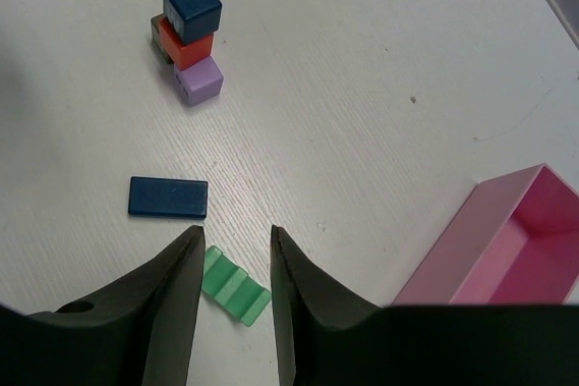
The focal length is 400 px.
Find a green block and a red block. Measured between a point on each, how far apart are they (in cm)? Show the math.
Green block: pixel (229, 285), depth ≈ 29.1 cm
Red block: pixel (186, 56), depth ≈ 29.7 cm
Gap in the image plane ≈ 17.3 cm
Depth gap = 29.7 - 29.1 = 0.6 cm
Total distance = sqrt(gap in the image plane^2 + depth gap^2) = sqrt(17.3^2 + 0.6^2) = 17.3 cm
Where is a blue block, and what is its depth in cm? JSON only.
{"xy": [190, 5], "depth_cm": 26.0}
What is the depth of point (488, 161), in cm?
38.6
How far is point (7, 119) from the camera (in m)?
0.311
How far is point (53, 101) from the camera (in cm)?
32.0
